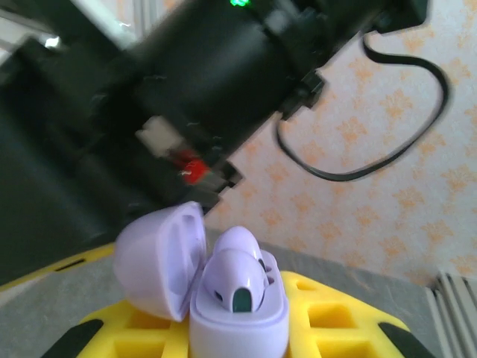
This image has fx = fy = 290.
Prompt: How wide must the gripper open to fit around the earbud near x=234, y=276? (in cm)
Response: It measures about 1.3 cm.

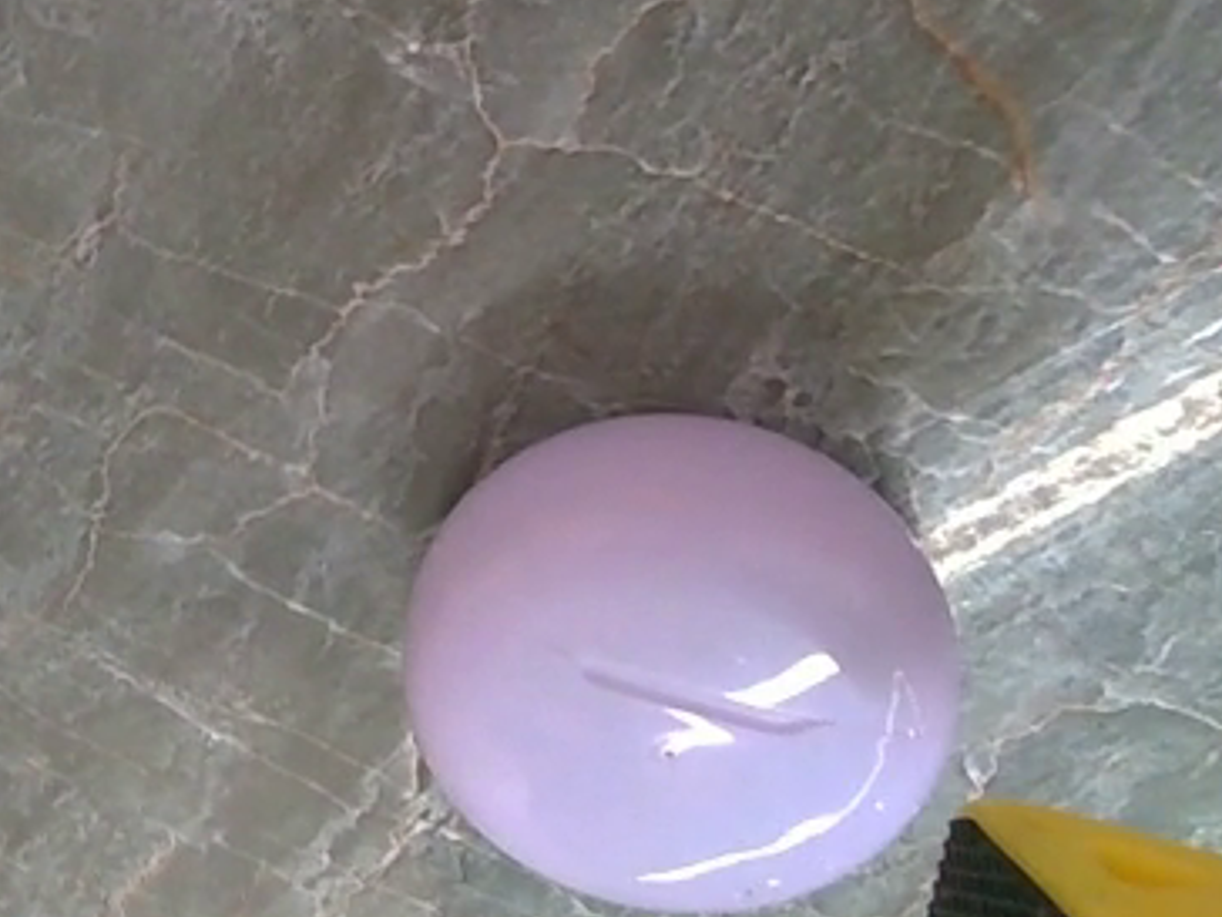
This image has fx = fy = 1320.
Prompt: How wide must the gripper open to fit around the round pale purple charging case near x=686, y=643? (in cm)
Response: It measures about 4.6 cm.

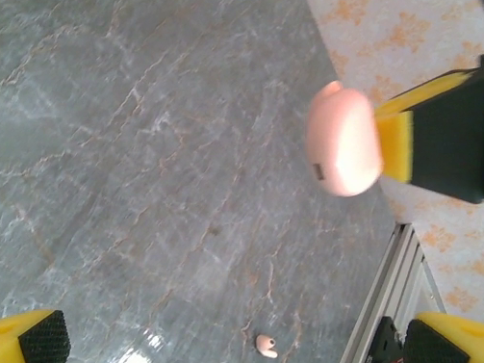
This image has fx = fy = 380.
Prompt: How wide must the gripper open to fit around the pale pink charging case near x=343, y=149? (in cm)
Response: It measures about 3.3 cm.

